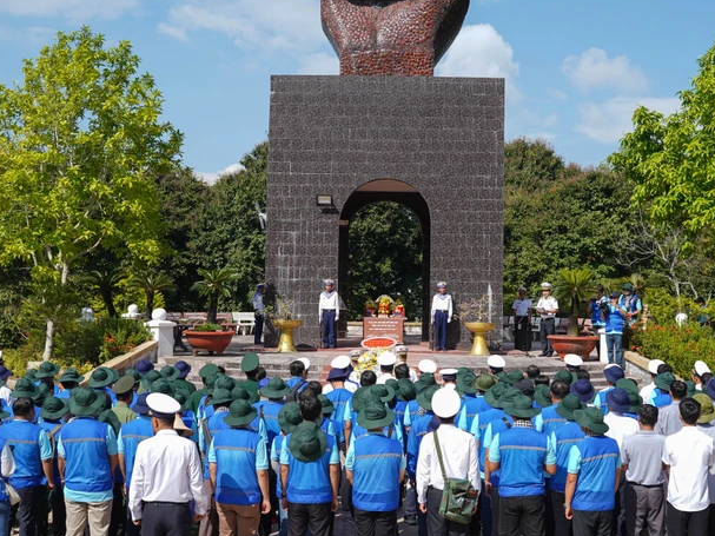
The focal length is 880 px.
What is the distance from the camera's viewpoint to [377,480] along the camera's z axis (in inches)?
270

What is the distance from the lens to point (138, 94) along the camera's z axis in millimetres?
22273

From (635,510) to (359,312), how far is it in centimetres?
2928

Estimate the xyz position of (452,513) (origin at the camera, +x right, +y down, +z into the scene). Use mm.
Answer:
(730, 1872, 6738)

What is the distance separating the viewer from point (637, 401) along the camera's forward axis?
823 centimetres

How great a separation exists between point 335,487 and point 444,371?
2.44 m

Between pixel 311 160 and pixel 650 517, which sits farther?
pixel 311 160

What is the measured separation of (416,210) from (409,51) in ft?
14.7

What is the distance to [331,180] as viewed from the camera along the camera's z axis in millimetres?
19007

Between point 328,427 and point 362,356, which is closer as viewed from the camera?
point 328,427

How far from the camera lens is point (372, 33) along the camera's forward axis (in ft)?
65.3

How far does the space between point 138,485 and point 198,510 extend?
474mm

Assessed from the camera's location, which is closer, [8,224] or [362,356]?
[362,356]

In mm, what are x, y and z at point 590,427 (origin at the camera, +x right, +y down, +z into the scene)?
(1852, 1262, 6964)

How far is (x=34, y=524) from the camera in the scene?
7.84 m

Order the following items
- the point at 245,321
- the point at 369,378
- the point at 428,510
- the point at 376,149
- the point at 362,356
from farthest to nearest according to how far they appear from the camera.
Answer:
the point at 245,321 → the point at 376,149 → the point at 362,356 → the point at 369,378 → the point at 428,510

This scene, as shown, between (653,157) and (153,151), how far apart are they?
12205 mm

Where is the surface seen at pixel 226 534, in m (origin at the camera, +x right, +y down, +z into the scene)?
(-1.03, 2.10, 7.00)

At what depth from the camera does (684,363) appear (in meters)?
16.6

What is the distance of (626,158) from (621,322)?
5.34m

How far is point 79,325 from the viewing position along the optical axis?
1901cm

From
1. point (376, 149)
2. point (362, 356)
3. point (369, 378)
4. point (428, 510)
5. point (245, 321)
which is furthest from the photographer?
point (245, 321)

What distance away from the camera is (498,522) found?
717 cm
